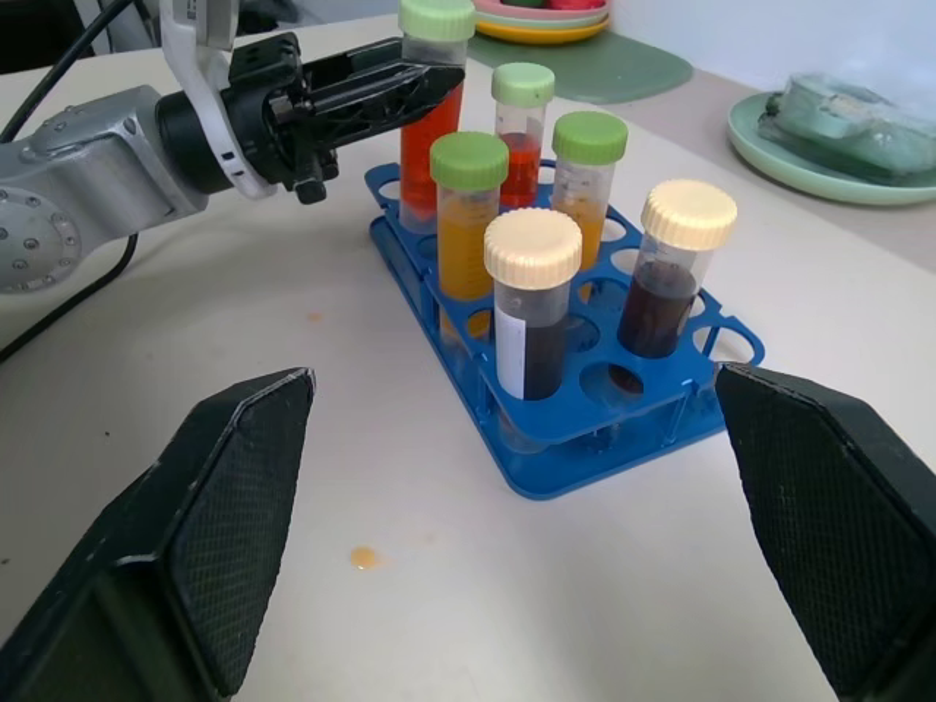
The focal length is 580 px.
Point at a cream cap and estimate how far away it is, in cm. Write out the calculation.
Pixel: (531, 244)
Opposite edges: (484, 249), (581, 249)
Size in the image = 581 - 484 = 97 px
Physical size ≈ 3.2 cm
Distance from the camera = focal length · physical size / size in the image = 580 · 3.2 / 97 = 19.1 cm
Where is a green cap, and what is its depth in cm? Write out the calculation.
Pixel: (587, 138)
Opposite edges: (553, 138), (626, 138)
Size in the image = 626 - 553 = 73 px
Physical size ≈ 3.2 cm
Distance from the camera = focal length · physical size / size in the image = 580 · 3.2 / 73 = 25.4 cm
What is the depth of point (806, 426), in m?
0.075
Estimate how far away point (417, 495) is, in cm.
25.8
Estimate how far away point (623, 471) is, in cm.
26.9
